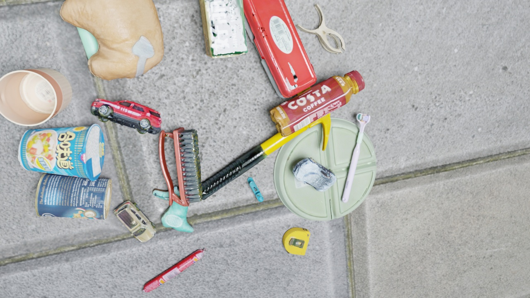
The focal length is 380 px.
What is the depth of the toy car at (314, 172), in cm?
73.9
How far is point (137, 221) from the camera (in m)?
0.712
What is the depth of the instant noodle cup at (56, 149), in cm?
64.3
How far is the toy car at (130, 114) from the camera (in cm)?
66.7
